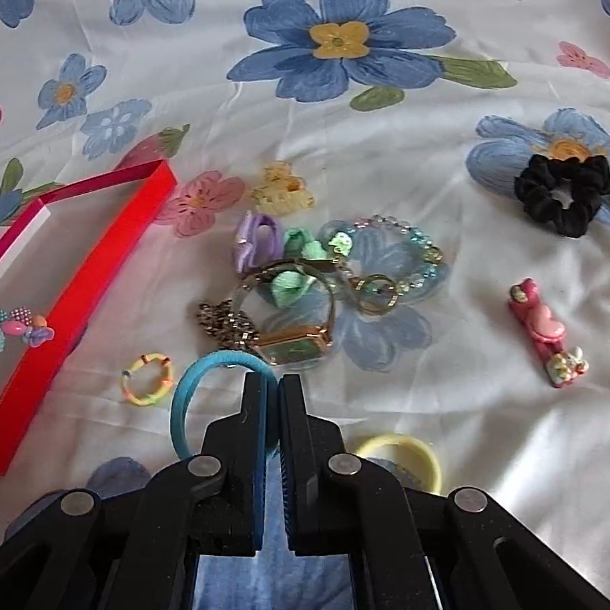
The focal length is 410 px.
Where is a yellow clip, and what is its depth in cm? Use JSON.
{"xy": [281, 188], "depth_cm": 27.6}
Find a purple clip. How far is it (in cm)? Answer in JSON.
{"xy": [254, 235], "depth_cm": 26.4}
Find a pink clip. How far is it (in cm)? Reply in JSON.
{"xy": [545, 334], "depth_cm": 16.3}
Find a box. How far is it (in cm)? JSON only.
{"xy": [99, 275], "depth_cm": 27.8}
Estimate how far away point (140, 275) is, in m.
0.294
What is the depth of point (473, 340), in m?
0.183
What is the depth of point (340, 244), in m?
0.247
